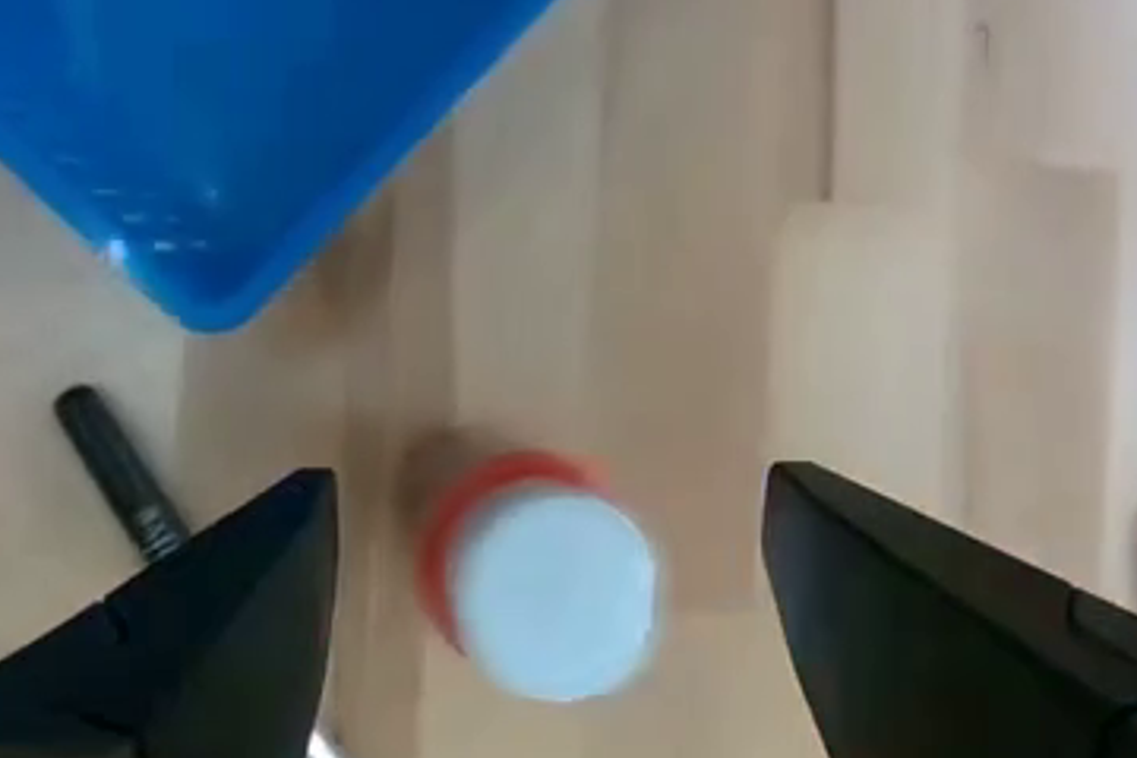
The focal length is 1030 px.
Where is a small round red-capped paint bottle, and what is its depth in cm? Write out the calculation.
Position in the image: (535, 573)
Edge pixels: (462, 651), (618, 504)
Apparent size = √((618 - 462)² + (651 - 504)²) = 214 px
True size ≈ 2.8 cm
Depth = focal length × true size / apparent size = 1030 × 2.8 / 214 = 13.5 cm
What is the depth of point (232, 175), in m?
0.222
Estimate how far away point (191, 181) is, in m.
0.221
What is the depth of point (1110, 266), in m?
0.250
